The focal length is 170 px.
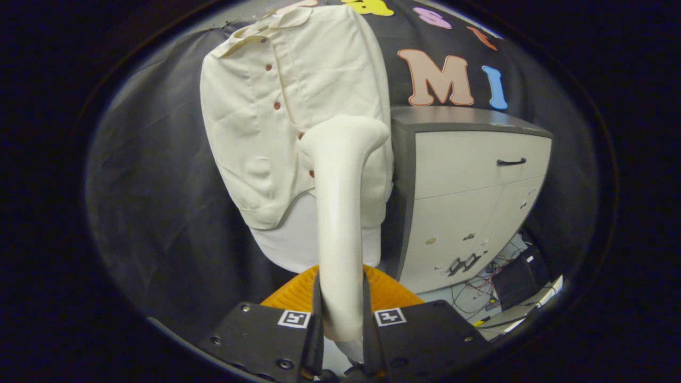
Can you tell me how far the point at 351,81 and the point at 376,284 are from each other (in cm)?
31.0

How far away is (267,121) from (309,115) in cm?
8.3

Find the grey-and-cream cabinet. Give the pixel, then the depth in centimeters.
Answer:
(468,175), 27.1 centimeters

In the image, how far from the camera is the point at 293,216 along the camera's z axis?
374 millimetres

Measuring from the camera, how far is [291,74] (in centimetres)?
22.0

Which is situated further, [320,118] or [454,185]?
[454,185]

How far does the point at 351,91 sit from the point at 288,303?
12.37 inches

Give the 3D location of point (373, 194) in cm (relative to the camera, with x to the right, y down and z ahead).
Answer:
(5.3, -0.9, 31.5)

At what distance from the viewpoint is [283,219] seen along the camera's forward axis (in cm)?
37.8

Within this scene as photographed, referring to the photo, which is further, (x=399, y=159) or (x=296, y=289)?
(x=399, y=159)

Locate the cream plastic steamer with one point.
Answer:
[340, 213]

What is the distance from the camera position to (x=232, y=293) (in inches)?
19.75

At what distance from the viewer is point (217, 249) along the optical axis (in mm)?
467

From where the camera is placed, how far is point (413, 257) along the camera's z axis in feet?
1.462

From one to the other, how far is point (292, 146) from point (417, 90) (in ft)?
1.821

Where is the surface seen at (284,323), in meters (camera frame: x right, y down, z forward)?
(-0.027, 0.065, 0.055)

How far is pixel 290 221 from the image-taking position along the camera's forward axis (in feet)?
1.257

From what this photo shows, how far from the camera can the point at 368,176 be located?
11.70 inches
